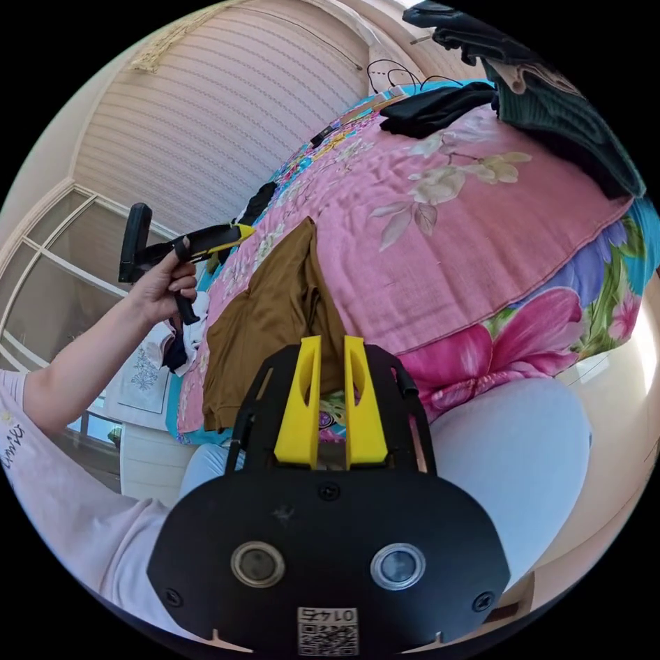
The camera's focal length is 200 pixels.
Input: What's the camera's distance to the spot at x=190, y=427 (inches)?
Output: 21.4 inches
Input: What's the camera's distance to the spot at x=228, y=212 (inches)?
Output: 63.7 inches
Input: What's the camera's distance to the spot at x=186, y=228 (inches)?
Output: 62.9 inches
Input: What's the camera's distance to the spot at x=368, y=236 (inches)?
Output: 8.5 inches
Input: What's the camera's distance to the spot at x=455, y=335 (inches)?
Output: 5.4 inches
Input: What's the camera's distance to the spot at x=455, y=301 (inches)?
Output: 5.5 inches
